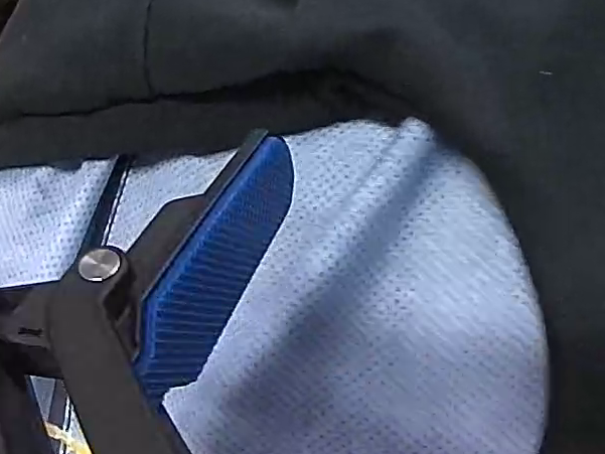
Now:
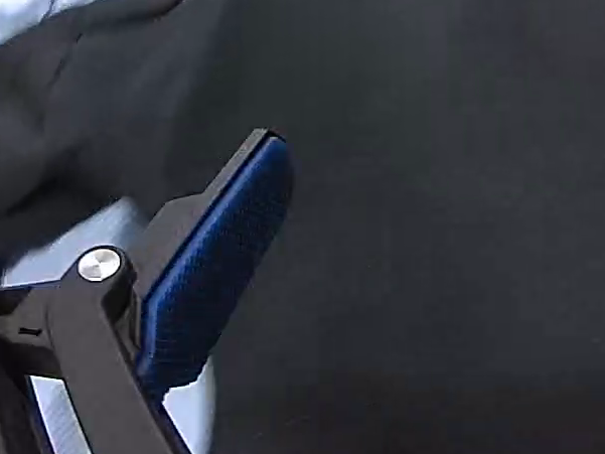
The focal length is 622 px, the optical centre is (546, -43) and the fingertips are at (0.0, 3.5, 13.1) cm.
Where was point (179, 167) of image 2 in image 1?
[560, 95]
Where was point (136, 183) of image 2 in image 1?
[470, 106]
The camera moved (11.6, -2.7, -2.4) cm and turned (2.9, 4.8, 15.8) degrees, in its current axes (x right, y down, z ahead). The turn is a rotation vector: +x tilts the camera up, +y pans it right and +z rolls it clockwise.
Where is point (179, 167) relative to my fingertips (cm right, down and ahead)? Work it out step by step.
Match in image 1: (560, 95)
Lens distortion: too large to triangulate
Depth by eye ~ 16.3 cm
Right of the camera ~ -11.5 cm
Down from the camera ~ 6.6 cm
From the fingertips = (right, down, depth) - fingertips = (-11.5, 6.6, 16.3) - (0.0, 3.5, 13.1) = (-11.5, 3.1, 3.2) cm
Between the fingers? no
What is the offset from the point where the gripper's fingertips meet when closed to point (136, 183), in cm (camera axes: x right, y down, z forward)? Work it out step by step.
Match in image 1: (470, 106)
Lens distortion: too large to triangulate
Depth by eye ~ 16.1 cm
Right of the camera ~ -13.4 cm
Down from the camera ~ 7.4 cm
From the fingertips = (right, down, depth) - fingertips = (-13.4, 7.4, 16.1) - (0.0, 3.5, 13.1) = (-13.4, 3.9, 3.0) cm
Between the fingers? no
